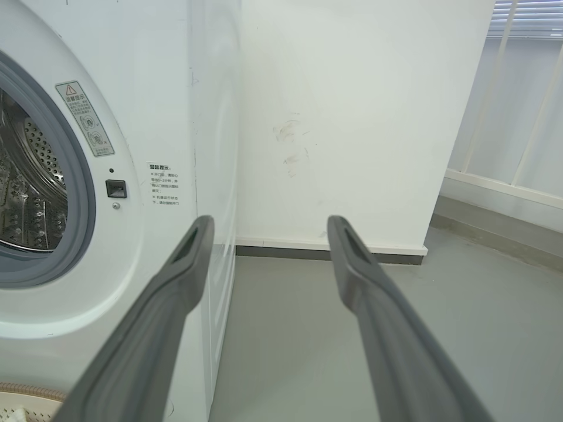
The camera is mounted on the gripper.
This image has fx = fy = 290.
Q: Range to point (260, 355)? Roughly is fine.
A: Depth: 0.71 m.
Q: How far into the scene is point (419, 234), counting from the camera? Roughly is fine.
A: About 1.08 m.
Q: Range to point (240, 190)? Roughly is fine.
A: Depth: 0.99 m.
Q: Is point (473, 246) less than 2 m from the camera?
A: yes
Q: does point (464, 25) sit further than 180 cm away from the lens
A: no
